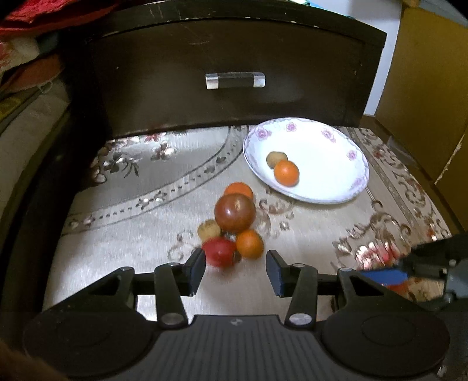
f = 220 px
If this photo were flipped top-to-bottom, on which side would the white flowered plate at column 330, row 141 appear, right or left? -> right
If I pad the canvas so the white flowered plate at column 330, row 141 ends up centred, which side needs no padding, right or left? -> left
